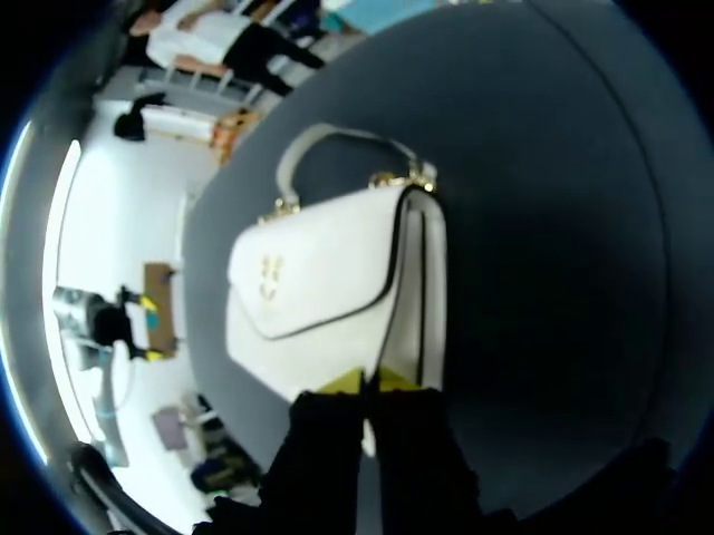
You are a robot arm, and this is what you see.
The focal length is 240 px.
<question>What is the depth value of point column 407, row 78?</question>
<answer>14.9 cm.</answer>
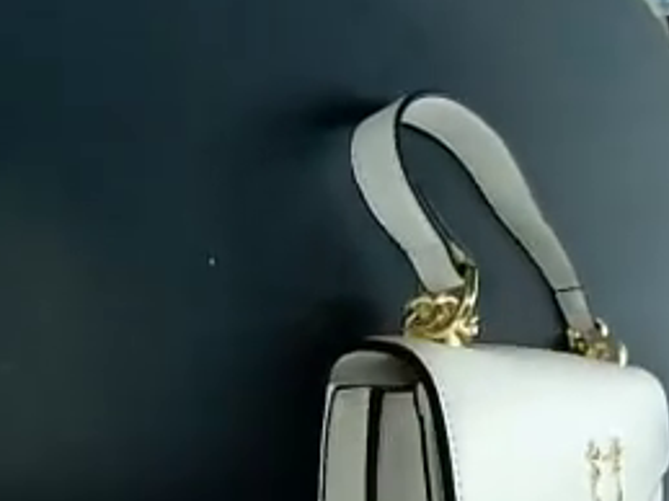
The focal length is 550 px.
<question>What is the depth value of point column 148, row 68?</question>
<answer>14.9 cm.</answer>
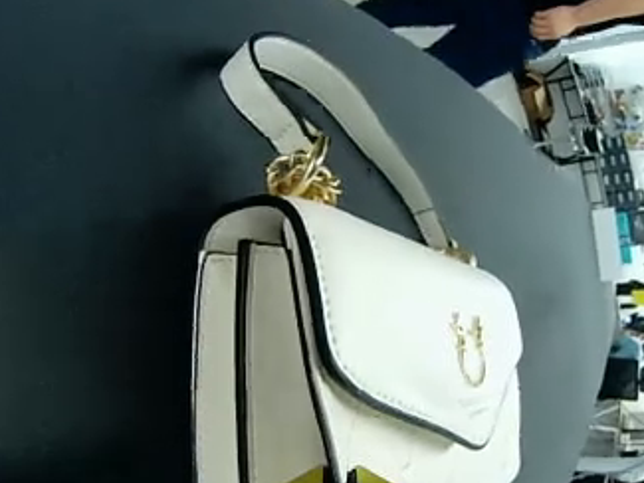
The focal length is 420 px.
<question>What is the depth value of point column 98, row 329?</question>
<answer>12.2 cm.</answer>
